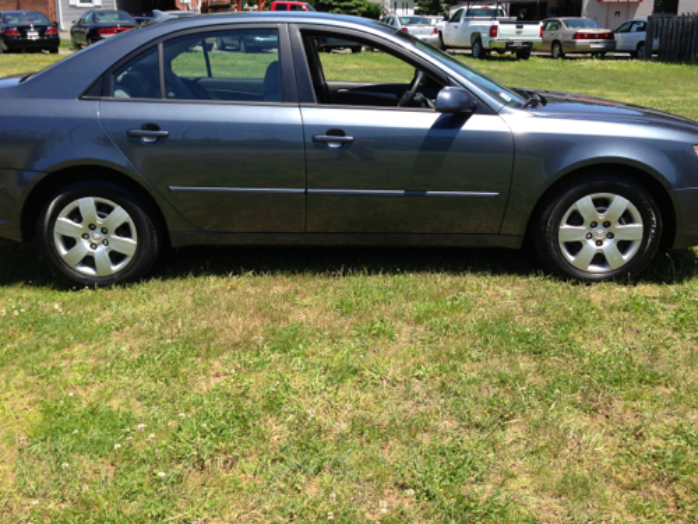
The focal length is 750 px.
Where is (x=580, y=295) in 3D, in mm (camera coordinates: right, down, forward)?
(1401, 202, 4551)

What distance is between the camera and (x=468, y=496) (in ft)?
9.20

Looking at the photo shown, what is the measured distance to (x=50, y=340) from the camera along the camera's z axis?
4.01m

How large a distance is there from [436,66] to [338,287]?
1494 mm

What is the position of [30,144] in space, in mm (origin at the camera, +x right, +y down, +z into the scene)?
(-1928, -709, 4462)

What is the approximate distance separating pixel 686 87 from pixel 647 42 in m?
9.15

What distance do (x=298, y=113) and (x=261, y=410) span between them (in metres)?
1.91

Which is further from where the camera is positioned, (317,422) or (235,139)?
(235,139)

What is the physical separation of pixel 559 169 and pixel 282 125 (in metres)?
1.68

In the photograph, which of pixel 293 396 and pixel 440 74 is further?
pixel 440 74

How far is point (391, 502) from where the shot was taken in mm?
2782

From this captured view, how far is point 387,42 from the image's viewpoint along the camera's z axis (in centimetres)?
458

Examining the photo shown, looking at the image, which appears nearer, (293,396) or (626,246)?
(293,396)

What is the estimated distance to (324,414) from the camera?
3.32 metres

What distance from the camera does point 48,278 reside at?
16.2 ft

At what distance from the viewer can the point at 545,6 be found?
144ft

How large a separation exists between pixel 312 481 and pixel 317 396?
612 mm

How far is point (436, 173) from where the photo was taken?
14.8 ft

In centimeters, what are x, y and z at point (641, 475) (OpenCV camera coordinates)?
(114, 83, 295)

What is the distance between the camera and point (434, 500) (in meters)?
2.78

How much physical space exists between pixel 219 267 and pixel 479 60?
21.1 m
